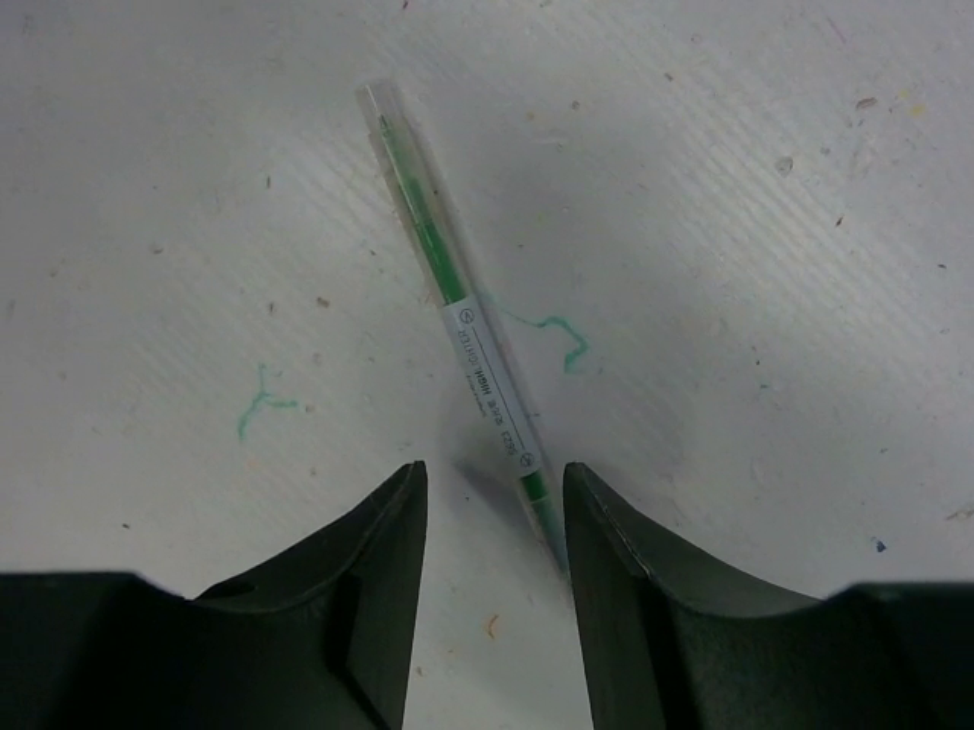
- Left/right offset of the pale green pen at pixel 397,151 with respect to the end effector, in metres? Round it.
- Left by 0.02 metres.
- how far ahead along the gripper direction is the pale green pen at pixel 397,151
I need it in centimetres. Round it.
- 5 centimetres.
